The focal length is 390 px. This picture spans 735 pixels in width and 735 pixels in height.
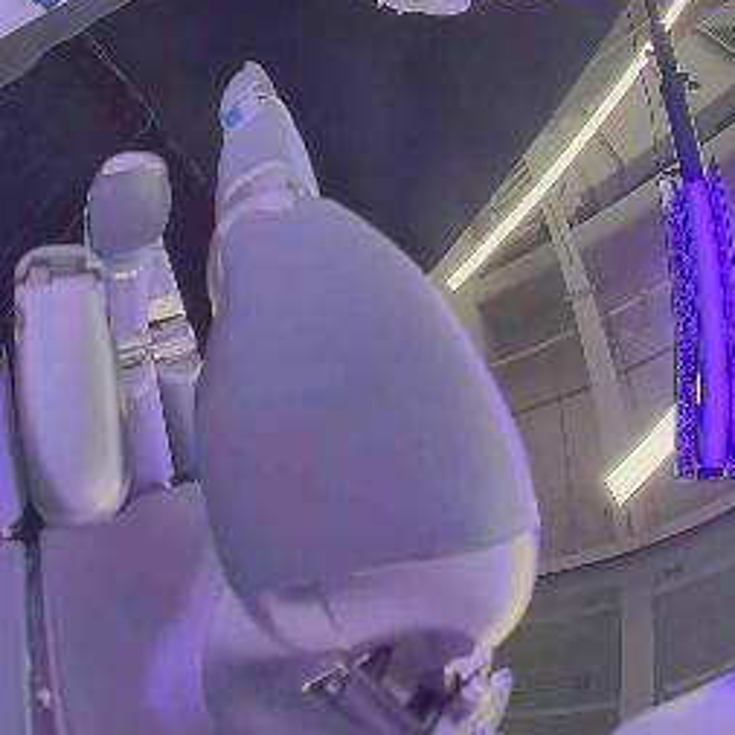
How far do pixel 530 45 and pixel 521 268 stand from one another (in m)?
2.03

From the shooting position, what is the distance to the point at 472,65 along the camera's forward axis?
1.08 m

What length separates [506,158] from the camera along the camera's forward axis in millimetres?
1319

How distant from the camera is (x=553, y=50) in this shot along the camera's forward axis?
115.4 centimetres

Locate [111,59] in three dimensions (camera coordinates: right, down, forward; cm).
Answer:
(-51.8, -51.2, 57.9)

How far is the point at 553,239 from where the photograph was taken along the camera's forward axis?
268.4 cm

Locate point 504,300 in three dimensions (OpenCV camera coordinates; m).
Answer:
(1.097, -0.378, 3.106)

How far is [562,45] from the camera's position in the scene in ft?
3.78

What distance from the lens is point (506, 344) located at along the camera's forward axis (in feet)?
10.11

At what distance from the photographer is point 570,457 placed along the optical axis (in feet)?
9.25

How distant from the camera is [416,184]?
1.25m

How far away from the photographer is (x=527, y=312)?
10.019 ft

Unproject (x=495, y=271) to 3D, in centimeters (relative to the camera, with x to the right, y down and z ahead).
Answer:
(103.7, -56.2, 309.7)

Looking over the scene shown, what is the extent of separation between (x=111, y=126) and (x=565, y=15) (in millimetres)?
1462
